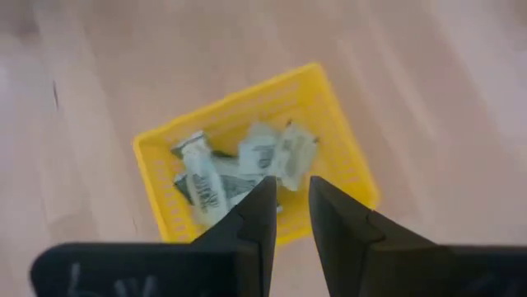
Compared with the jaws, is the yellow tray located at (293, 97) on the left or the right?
Right
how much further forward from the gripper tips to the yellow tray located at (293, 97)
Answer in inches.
Around 5.2 in
